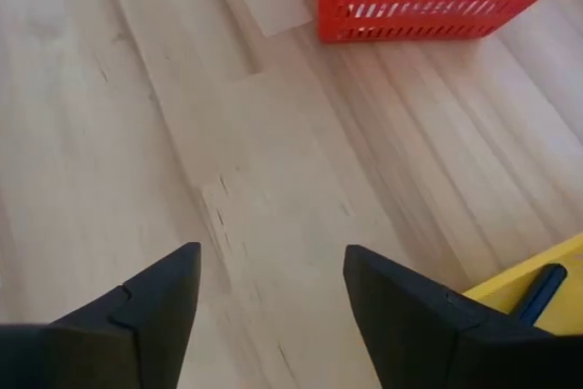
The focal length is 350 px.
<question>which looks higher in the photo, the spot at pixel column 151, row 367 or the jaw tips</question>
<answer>The jaw tips.</answer>
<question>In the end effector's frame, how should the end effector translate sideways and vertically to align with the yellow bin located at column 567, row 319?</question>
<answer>0.177 metres to the right, 0.083 metres down.</answer>
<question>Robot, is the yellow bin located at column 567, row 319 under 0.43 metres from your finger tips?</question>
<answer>Yes.</answer>
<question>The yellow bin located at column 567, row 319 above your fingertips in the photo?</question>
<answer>No.</answer>
